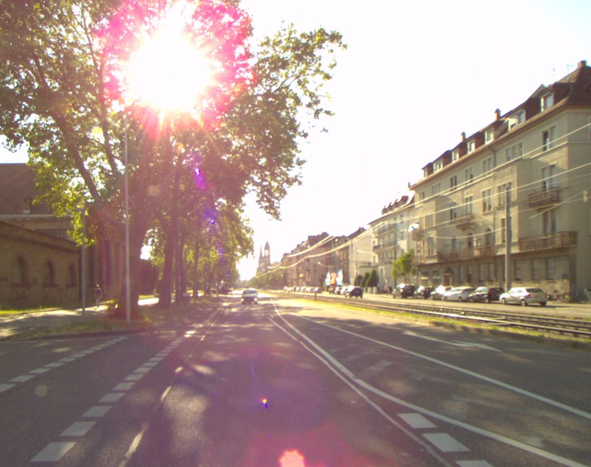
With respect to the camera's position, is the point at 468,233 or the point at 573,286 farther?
the point at 468,233

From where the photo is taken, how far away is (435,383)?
7.72 meters

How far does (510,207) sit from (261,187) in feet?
86.9

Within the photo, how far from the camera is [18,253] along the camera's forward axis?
2969 cm

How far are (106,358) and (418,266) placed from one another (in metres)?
72.3

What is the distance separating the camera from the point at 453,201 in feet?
202

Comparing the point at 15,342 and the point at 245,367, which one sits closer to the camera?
the point at 245,367

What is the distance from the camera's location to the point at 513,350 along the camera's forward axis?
11.2 m

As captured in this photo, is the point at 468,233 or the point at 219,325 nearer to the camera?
the point at 219,325

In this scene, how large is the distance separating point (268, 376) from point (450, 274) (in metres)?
56.1

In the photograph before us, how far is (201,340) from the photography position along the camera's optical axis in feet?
47.1

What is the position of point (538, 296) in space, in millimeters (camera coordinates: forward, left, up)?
(38353, -17668, -4927)

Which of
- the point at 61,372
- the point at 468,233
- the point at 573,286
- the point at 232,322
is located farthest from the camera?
the point at 468,233

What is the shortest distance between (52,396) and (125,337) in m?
9.09

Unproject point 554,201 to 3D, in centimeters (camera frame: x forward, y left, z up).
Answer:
(4256, -2030, 223)

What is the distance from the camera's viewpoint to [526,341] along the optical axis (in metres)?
12.2

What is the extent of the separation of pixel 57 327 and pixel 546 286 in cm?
4022

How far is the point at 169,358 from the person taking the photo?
34.1 feet

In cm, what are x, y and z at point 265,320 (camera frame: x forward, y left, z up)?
(2329, 165, -431)

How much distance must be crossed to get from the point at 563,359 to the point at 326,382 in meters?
5.17

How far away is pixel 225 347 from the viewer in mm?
12407

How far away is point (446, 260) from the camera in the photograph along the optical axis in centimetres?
6209

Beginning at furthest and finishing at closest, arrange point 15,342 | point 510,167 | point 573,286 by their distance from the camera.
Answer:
1. point 510,167
2. point 573,286
3. point 15,342
